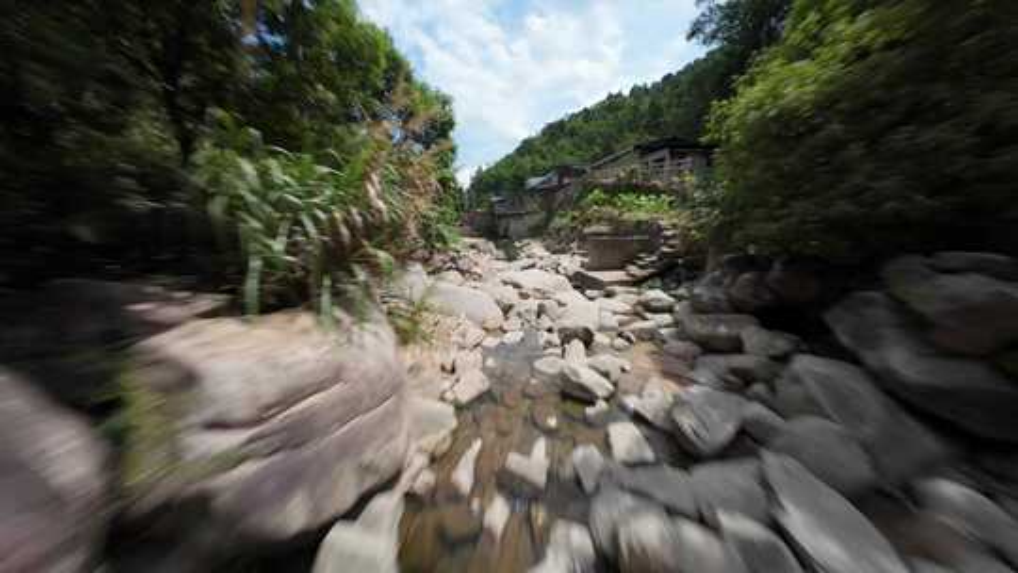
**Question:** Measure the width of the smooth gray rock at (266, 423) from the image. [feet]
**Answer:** ~5.2 feet.

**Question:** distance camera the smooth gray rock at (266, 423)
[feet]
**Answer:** ~6.7 feet.

